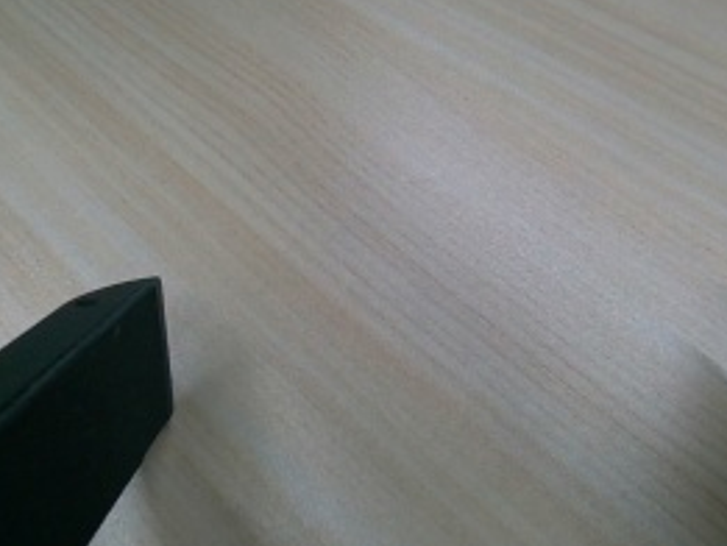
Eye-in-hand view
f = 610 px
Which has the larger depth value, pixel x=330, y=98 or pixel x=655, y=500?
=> pixel x=330, y=98
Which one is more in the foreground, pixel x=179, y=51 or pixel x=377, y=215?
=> pixel x=377, y=215
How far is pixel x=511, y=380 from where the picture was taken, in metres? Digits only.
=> 0.099
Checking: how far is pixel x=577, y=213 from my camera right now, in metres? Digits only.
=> 0.112
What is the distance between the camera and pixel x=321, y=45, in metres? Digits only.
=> 0.133
